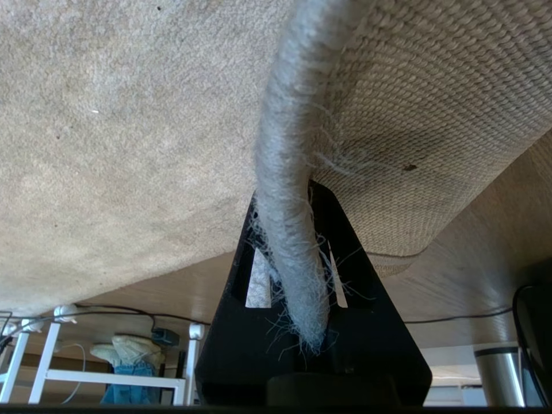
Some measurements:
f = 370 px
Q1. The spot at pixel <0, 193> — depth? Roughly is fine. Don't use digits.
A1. Forty-two centimetres.

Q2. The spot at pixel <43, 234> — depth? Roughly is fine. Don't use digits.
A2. Fifty-two centimetres.

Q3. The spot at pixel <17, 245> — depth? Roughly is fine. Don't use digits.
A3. Fifty-six centimetres.

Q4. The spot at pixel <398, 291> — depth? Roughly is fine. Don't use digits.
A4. Seventy-six centimetres.

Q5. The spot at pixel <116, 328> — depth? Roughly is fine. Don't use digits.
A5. One hundred seventeen centimetres.

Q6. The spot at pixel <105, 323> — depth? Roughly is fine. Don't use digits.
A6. One hundred eleven centimetres.

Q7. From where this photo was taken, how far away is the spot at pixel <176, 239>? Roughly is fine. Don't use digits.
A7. Fifty-two centimetres.

